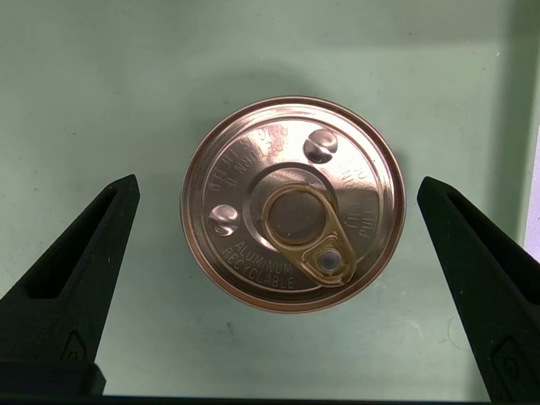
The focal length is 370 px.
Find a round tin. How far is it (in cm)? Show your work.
Position in the image: (293, 144)
Edge pixels: (181, 204), (405, 204)
Size in pixels = 405 - 181 = 224 px
Actual size ≈ 7.1 cm
Depth = focal length × actual size / size in pixels = 370 × 7.1 / 224 = 11.7 cm
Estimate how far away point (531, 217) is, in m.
0.152
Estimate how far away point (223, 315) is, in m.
0.165
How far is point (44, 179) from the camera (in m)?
0.159
